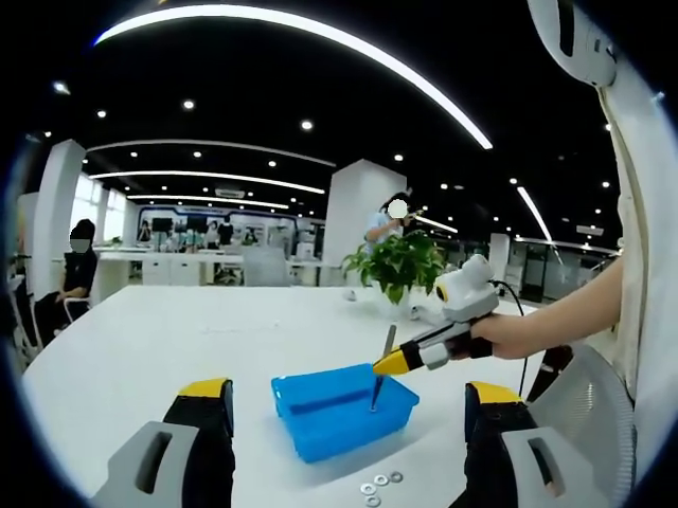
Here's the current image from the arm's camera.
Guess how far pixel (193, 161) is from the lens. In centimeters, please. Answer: 328.7
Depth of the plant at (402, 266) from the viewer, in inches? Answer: 30.2
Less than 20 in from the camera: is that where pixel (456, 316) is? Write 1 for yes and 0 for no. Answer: 1
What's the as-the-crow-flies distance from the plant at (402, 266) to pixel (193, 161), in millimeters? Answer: 4873
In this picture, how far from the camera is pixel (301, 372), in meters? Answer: 0.388
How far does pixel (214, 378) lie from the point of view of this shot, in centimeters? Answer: 30.3
